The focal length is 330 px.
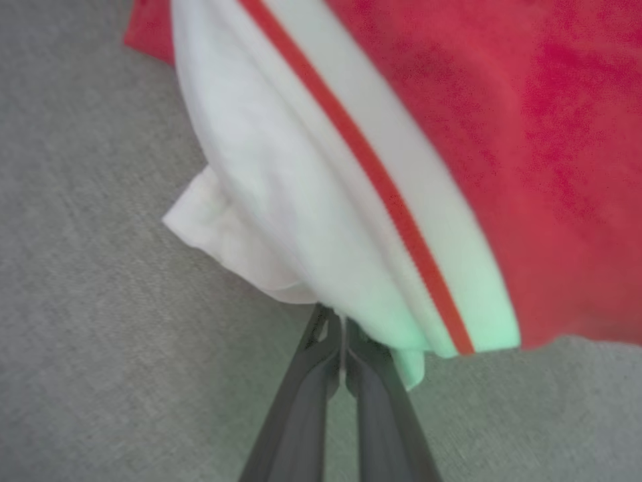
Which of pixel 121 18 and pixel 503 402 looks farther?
pixel 503 402

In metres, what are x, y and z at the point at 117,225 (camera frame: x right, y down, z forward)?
(-0.062, -0.005, 0.104)

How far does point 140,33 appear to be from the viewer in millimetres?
101

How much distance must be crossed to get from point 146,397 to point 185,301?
0.03 m

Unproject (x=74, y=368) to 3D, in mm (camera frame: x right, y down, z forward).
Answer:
(-75, 39, 103)

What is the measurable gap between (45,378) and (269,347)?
0.222 ft

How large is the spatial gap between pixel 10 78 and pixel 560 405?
0.777 ft

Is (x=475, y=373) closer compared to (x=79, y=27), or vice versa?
(x=79, y=27)

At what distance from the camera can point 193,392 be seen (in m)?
0.11

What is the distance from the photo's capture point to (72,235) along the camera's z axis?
0.10m

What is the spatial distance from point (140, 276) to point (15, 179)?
0.04 m

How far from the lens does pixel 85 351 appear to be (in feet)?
0.34

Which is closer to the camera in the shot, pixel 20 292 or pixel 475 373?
pixel 20 292

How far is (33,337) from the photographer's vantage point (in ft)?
0.33

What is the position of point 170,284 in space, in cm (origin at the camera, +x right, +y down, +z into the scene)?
(-4.7, 1.4, 10.7)

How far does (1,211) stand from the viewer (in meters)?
0.10

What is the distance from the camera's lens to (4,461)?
101mm

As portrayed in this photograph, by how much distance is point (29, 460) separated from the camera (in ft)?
0.33

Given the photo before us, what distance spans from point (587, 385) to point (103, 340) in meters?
0.20

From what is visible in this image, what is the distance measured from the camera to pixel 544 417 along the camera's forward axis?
13.9 cm

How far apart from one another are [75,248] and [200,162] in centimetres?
4.5
